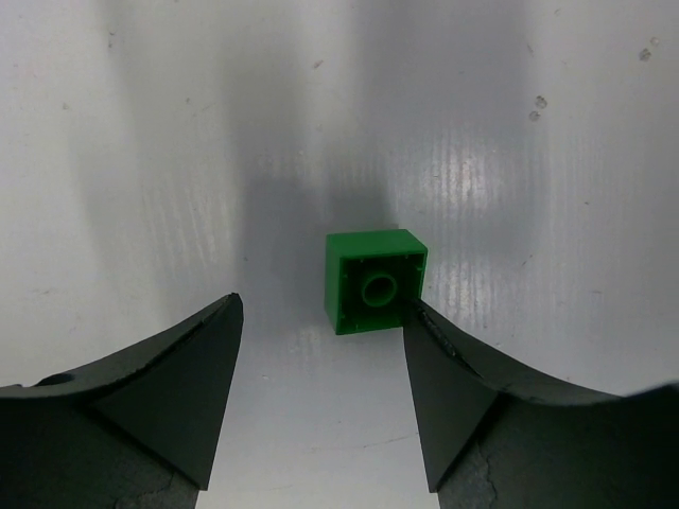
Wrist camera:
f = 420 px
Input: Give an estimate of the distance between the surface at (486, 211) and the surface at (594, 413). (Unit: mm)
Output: 129
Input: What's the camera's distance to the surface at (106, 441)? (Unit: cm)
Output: 6.5
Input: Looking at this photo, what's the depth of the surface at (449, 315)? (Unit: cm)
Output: 17.3
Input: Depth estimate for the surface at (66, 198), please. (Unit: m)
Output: 0.165
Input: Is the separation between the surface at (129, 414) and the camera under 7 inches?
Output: Yep.
